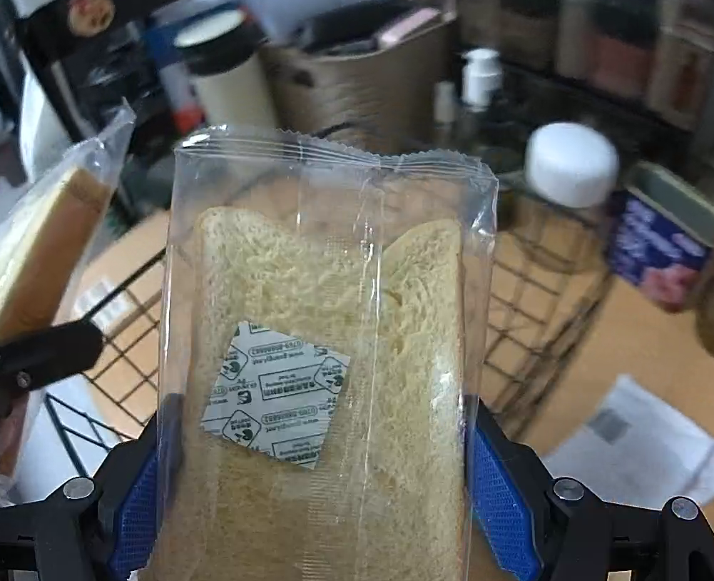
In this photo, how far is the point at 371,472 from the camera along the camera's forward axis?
0.095 m

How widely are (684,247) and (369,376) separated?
0.292 meters

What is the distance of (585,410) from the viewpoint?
0.892 ft

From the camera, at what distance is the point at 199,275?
0.357ft

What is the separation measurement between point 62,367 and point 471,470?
12.8 centimetres

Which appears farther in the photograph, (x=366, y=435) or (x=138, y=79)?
(x=138, y=79)

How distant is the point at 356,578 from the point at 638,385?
28.2 cm

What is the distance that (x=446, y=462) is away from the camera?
3.77 inches

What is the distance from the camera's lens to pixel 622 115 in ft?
0.990

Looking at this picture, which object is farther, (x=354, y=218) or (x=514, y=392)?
(x=514, y=392)

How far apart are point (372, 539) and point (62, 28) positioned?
16.98 inches

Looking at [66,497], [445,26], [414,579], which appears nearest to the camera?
[66,497]

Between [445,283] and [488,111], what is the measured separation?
0.258m

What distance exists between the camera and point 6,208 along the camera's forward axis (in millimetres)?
1916

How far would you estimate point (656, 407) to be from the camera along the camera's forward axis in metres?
0.243

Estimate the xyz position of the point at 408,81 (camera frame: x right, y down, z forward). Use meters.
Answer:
(0.049, -0.188, 0.364)

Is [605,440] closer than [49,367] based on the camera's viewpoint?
No

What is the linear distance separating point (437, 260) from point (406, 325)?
0.064 ft

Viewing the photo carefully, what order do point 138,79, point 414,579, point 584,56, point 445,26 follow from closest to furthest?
1. point 414,579
2. point 584,56
3. point 445,26
4. point 138,79

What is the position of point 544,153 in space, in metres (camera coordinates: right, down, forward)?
(0.135, -0.095, 0.283)

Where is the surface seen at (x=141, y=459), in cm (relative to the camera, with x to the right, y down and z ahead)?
(-4.4, 3.6, 7.9)

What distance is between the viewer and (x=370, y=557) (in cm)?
8.9

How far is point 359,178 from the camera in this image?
12.1cm
